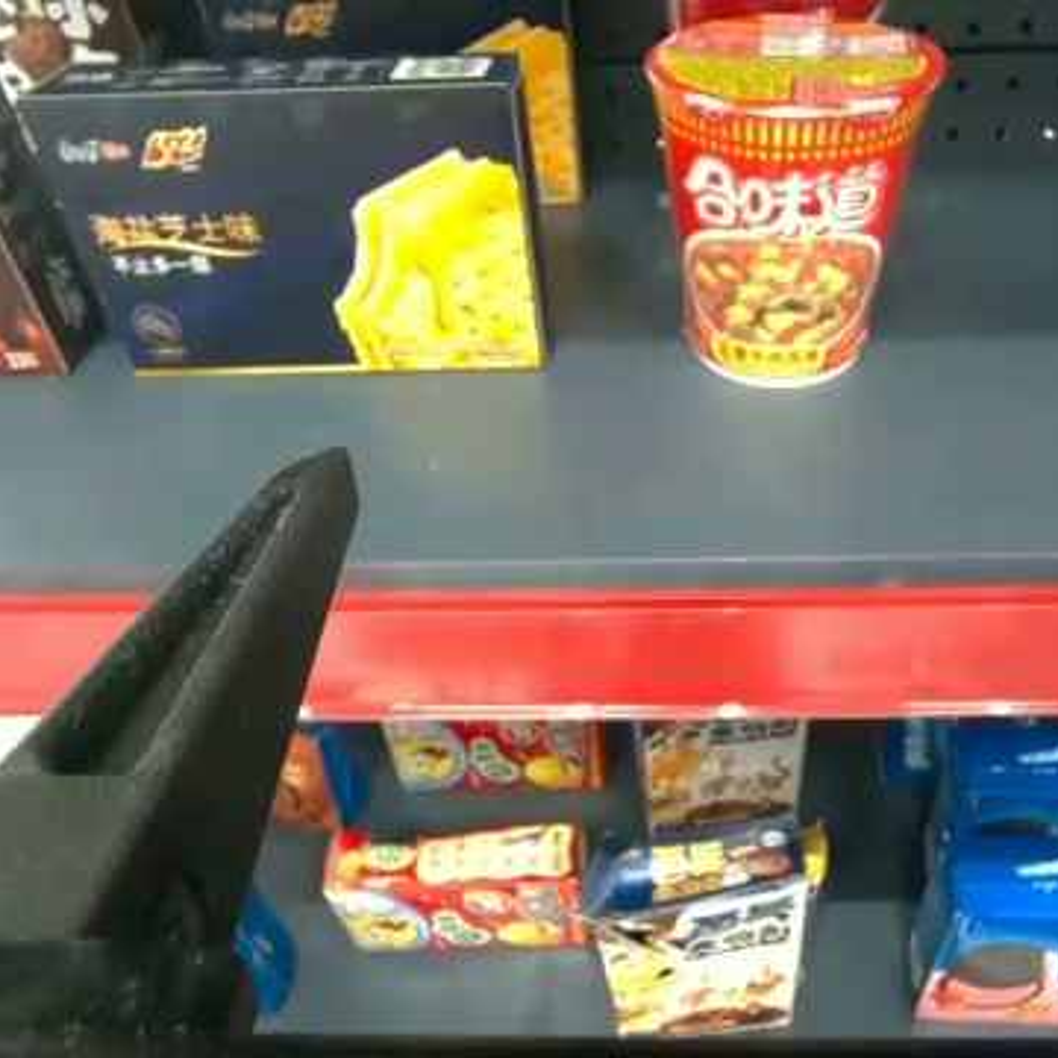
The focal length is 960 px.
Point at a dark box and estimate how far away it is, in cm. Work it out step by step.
Position in the image: (295, 192)
Edges: (67, 218), (534, 211)
Apparent span = √((534 − 67)² + (218 − 211)²) = 467 px
Real span ≈ 16.0 cm
Depth = focal length × real span / apparent span = 960 × 16.0 / 467 = 32.9 cm
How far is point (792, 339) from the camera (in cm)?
33.4
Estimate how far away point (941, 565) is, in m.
0.28
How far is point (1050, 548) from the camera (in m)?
0.28
